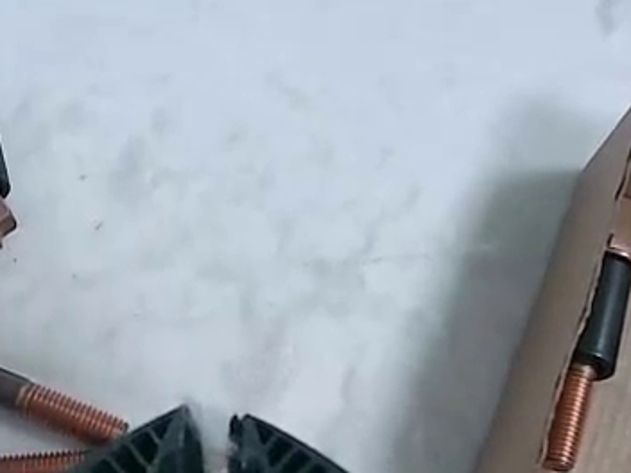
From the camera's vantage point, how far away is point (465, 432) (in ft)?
0.75

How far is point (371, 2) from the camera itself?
30.5cm

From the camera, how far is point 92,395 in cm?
21.6

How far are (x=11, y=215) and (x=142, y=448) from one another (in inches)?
4.95

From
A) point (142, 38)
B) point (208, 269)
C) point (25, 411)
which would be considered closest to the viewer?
point (25, 411)

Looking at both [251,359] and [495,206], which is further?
[495,206]

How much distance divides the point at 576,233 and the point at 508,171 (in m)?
0.04

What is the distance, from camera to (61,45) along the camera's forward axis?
27.5 cm

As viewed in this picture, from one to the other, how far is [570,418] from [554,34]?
0.496 feet

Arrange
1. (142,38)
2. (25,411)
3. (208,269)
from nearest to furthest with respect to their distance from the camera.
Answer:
(25,411), (208,269), (142,38)

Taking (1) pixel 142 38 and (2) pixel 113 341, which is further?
(1) pixel 142 38

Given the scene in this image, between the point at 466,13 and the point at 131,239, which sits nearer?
the point at 131,239

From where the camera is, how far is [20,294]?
228 mm

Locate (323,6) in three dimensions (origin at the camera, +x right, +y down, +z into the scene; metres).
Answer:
(0.003, -0.083, 0.301)

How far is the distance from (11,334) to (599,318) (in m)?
0.17

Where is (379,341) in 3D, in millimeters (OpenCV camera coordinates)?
(19, 31, 238)

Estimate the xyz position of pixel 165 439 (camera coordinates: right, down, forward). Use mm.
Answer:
(-23, 32, 123)

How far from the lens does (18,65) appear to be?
26.9 centimetres

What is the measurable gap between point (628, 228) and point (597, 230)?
0.06 meters

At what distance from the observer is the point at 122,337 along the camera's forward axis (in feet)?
0.74

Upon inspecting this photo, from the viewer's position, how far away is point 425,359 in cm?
23.7

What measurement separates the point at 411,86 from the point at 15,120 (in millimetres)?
133

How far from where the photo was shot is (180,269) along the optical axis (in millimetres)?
240
